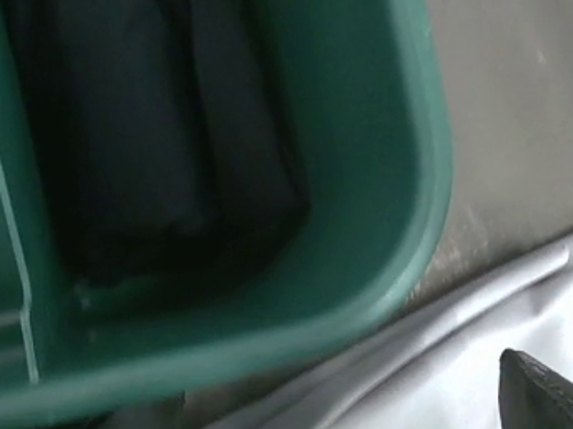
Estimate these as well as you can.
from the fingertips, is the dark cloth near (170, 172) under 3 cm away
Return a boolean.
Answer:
False
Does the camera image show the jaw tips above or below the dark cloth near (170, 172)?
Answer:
Below
